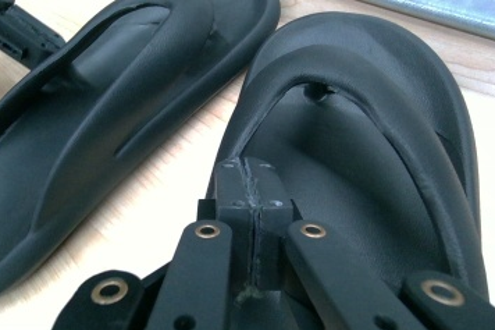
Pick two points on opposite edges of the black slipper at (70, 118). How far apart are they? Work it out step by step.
True size ≈ 9.1 cm
Endpoints: (28, 75), (126, 176)
Size in the image = √((126 − 28)² + (176 − 75)²) = 141 px
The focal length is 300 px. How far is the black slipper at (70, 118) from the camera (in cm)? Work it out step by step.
Depth = focal length × true size / size in the image = 300 × 9.1 / 141 = 19.4 cm
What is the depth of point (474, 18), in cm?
17.5
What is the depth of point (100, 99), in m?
0.160
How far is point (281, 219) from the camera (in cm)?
7.9
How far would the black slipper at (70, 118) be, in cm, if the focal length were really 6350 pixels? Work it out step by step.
Depth = focal length × true size / size in the image = 6350 × 9.1 / 141 = 409.8 cm
